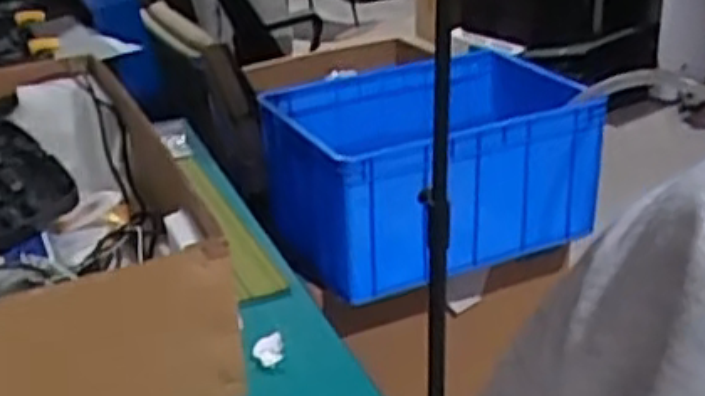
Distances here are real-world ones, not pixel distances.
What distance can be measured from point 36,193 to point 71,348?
0.33 metres

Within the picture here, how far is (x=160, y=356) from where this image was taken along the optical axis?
0.98 meters

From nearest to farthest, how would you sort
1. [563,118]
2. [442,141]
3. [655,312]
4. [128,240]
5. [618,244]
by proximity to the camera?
[655,312] → [618,244] → [128,240] → [442,141] → [563,118]

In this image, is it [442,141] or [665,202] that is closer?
[665,202]

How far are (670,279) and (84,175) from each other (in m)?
1.14

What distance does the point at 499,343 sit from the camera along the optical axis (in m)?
1.97

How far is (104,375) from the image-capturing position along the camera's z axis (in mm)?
959

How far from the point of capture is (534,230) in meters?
1.89

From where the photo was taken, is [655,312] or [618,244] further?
[618,244]

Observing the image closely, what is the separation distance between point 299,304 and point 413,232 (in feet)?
1.80

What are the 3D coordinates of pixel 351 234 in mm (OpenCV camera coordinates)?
(-2, 65, 1721)

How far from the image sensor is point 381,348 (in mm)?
1835

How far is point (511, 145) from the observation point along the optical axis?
1751 mm

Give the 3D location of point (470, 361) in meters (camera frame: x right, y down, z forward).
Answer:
(0.240, 0.333, 1.951)

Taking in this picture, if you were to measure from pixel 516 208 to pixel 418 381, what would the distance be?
39.2cm

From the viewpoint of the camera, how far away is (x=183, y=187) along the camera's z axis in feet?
4.80

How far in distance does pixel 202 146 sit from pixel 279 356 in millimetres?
600

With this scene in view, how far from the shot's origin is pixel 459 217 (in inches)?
70.26

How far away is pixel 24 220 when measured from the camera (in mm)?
1163

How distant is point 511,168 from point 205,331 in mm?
928

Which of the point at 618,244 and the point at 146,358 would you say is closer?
the point at 618,244

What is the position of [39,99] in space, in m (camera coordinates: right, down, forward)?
(-0.435, -0.136, 1.331)

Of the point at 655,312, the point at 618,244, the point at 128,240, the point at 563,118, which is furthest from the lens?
the point at 563,118
